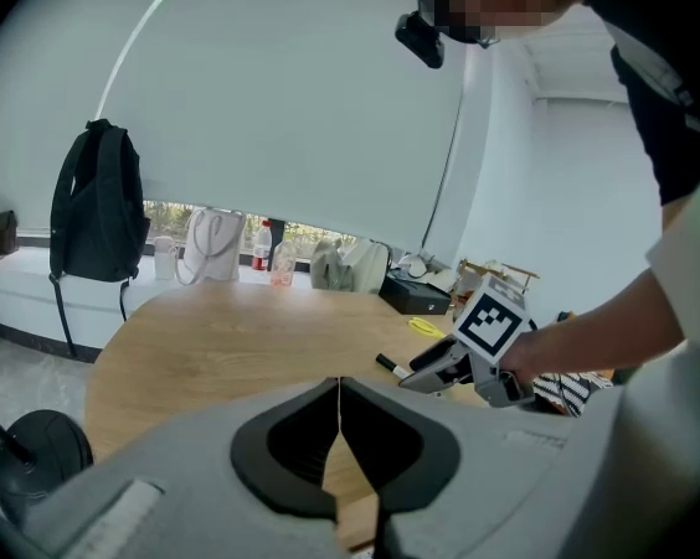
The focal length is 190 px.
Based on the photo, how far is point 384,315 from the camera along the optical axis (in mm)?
538

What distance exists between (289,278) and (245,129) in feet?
1.97

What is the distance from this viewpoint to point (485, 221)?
3.512 ft

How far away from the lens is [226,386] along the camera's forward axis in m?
0.19

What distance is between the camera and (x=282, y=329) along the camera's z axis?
1.119 ft

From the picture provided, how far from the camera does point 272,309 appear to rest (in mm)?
399

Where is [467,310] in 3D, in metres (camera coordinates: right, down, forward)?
(0.129, 0.033, 0.186)

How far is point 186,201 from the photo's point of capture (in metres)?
0.52

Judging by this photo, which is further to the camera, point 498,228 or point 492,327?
point 498,228

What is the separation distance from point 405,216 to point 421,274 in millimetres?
354

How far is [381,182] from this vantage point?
2.970 feet

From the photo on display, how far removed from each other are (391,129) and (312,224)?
25.82 inches

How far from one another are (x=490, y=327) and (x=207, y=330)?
1.332 ft

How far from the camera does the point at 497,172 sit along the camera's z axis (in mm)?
979

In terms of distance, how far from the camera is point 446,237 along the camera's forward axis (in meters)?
1.09

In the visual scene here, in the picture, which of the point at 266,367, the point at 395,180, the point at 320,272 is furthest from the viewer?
the point at 395,180

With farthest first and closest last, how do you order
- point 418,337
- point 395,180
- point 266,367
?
point 395,180, point 418,337, point 266,367

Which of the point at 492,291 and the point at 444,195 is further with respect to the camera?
the point at 444,195

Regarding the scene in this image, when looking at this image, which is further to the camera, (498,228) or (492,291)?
(498,228)

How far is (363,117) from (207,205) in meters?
0.78

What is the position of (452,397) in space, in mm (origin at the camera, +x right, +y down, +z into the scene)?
(180, 204, 271)

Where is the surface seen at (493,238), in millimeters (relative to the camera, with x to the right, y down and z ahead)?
(1066, -309, 1197)

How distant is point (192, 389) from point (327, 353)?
0.688 ft
